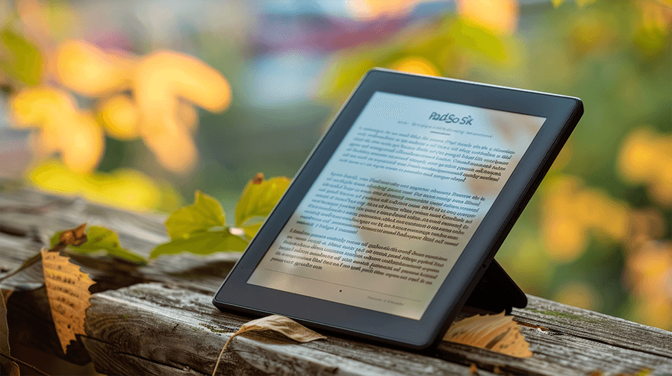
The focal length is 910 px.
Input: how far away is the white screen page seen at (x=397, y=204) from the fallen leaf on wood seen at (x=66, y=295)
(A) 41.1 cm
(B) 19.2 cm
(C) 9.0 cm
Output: B
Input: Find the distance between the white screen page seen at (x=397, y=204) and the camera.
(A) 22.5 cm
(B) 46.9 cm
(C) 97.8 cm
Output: B
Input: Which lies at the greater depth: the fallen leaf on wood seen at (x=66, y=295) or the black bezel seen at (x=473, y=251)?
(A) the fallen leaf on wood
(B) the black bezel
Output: A
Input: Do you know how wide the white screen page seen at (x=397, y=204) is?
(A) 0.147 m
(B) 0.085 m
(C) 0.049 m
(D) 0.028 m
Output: B
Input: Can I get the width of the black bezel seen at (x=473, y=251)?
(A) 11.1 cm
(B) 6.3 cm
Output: A
